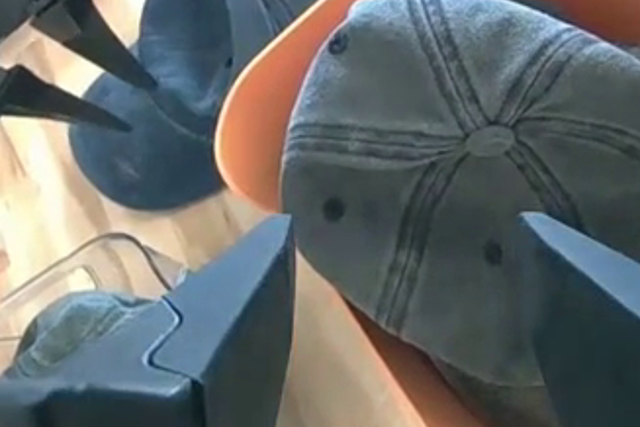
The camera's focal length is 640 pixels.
[request] How far apart sideways are the gripper tips and the grey cap at (519, 163), and in what direction, in meters?
[reply] 0.042 m right
[request] Along the direction of approach, how far does the grey cap at (519, 163) lie ahead of the tips, in meters?
[reply] 0.099 m
